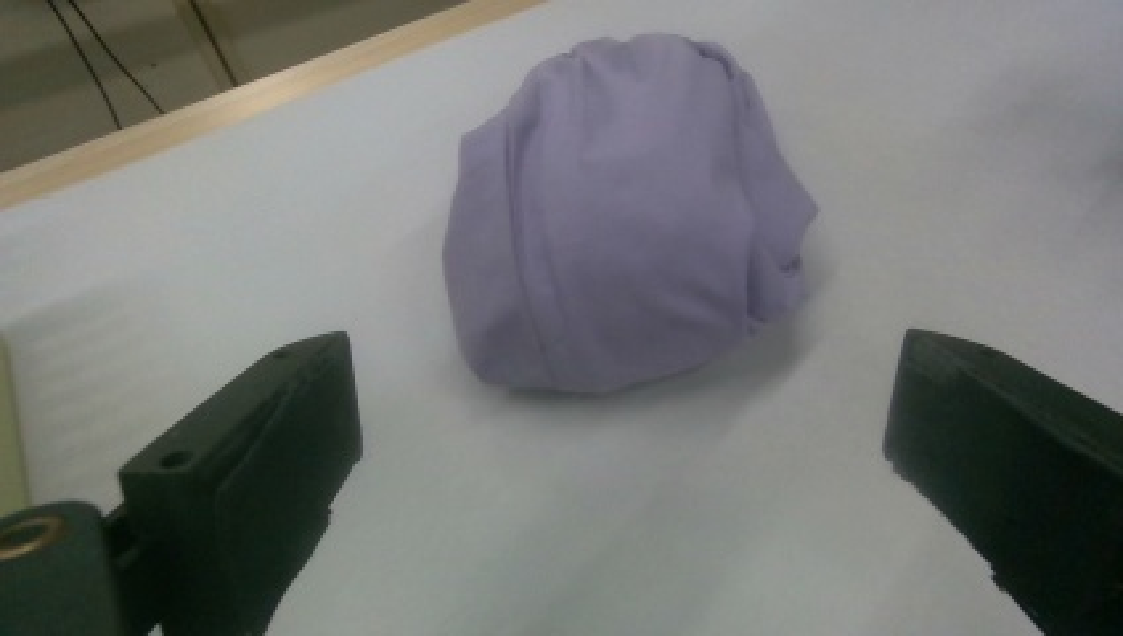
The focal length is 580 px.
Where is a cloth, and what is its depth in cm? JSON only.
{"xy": [623, 210], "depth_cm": 17.7}
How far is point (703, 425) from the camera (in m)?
0.193
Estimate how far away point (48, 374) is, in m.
0.226
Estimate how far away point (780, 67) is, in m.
0.352
